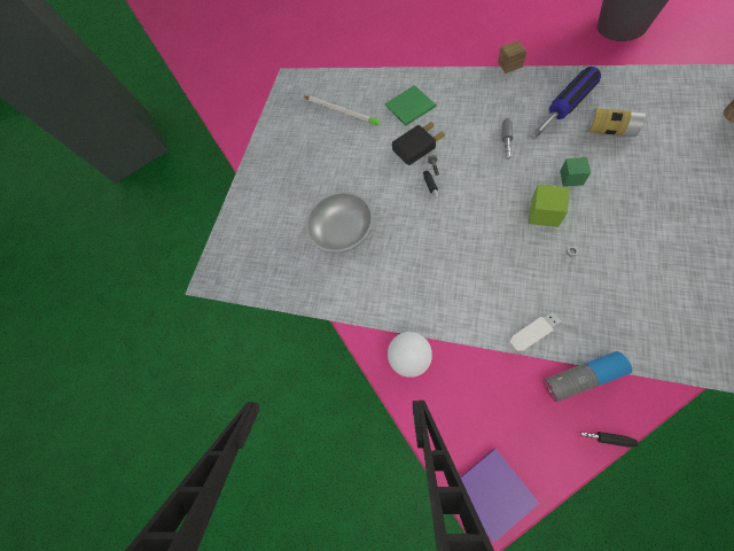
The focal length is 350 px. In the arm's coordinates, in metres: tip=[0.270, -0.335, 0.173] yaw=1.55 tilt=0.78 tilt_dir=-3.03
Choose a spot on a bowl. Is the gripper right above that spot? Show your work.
Bowl: pixel (340, 222)
Where the gripper would land, going straight down: (392, 415)
Error right in the picture ≈ -0.058 m
Error up in the picture ≈ 0.223 m
Picture right, in the arm's axes = (cos(yaw), sin(yaw)) = (cos(1.55), sin(1.55)) = (0.021, 1.000)
Picture up, in the arm's axes = (-sin(yaw), cos(yaw)) = (-1.000, 0.021)
Move = error right · picture right + error up · picture up = -0.058 · (0.021, 1.000) + 0.223 · (-1.000, 0.021) = (-0.224, -0.053) m
Target = tip + move = (0.270, -0.335) + (-0.224, -0.053) = (0.046, -0.388) m
Distance to move = √((-0.224)² + (-0.053)²) = 0.230 m
Lined up (within 0.02 m)? 0.230 ≥ 0.02, so no
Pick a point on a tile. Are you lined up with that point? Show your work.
Tile: pixel (497, 494)
Where the gripper would land, going straight down: (392, 415)
Error right in the picture ≈ 0.087 m
Error up in the picture ≈ -0.062 m
Picture right, in the arm's axes = (cos(yaw), sin(yaw)) = (cos(1.55), sin(1.55)) = (0.021, 1.000)
Picture up, in the arm's axes = (-sin(yaw), cos(yaw)) = (-1.000, 0.021)
Move = error right · picture right + error up · picture up = 0.087 · (0.021, 1.000) + (-0.062) · (-1.000, 0.021) = (0.064, 0.086) m
Target = tip + move = (0.270, -0.335) + (0.064, 0.086) = (0.334, -0.249) m
Distance to move = √(0.064² + 0.086²) = 0.107 m
Lined up (within 0.02 m)? 0.107 ≥ 0.02, so no
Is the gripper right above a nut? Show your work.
Nut: pixel (571, 248)
Where the gripper would land, going straight down: (392, 415)
Error right in the picture ≈ 0.195 m
Error up in the picture ≈ 0.162 m
Picture right, in the arm's axes = (cos(yaw), sin(yaw)) = (cos(1.55), sin(1.55)) = (0.021, 1.000)
Picture up, in the arm's axes = (-sin(yaw), cos(yaw)) = (-1.000, 0.021)
Move = error right · picture right + error up · picture up = 0.195 · (0.021, 1.000) + 0.162 · (-1.000, 0.021) = (-0.158, 0.198) m
Target = tip + move = (0.270, -0.335) + (-0.158, 0.198) = (0.112, -0.137) m
Distance to move = √((-0.158)² + 0.198²) = 0.253 m
Lined up (within 0.02 m)? 0.253 ≥ 0.02, so no
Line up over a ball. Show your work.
Ball: pixel (410, 354)
Where the gripper would land, going straight down: (392, 415)
Error right in the picture ≈ 0.022 m
Error up in the picture ≈ 0.051 m
Picture right, in the arm's axes = (cos(yaw), sin(yaw)) = (cos(1.55), sin(1.55)) = (0.021, 1.000)
Picture up, in the arm's axes = (-sin(yaw), cos(yaw)) = (-1.000, 0.021)
Move = error right · picture right + error up · picture up = 0.022 · (0.021, 1.000) + 0.051 · (-1.000, 0.021) = (-0.051, 0.023) m
Target = tip + move = (0.270, -0.335) + (-0.051, 0.023) = (0.219, -0.312) m
Distance to move = √((-0.051)² + 0.023²) = 0.056 m
Lined up already (within 0.02 m)? 0.056 ≥ 0.02, so no
